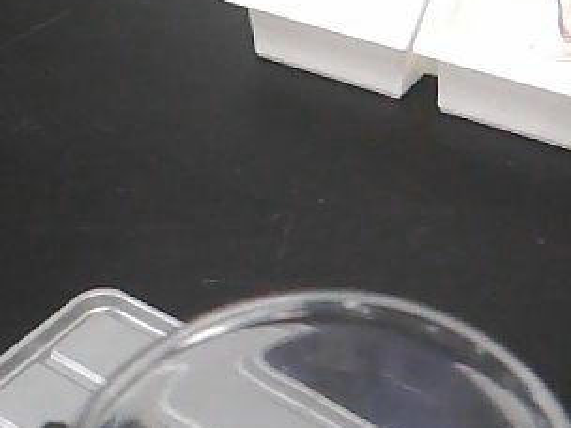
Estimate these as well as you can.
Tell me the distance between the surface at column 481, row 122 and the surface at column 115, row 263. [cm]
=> 27.3 centimeters
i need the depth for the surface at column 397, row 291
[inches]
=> 19.7 inches
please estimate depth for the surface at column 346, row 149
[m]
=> 0.622 meters
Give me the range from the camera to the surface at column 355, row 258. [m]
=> 0.532 meters
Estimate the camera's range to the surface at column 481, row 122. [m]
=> 0.643 meters
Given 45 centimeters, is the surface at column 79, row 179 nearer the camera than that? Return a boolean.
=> false
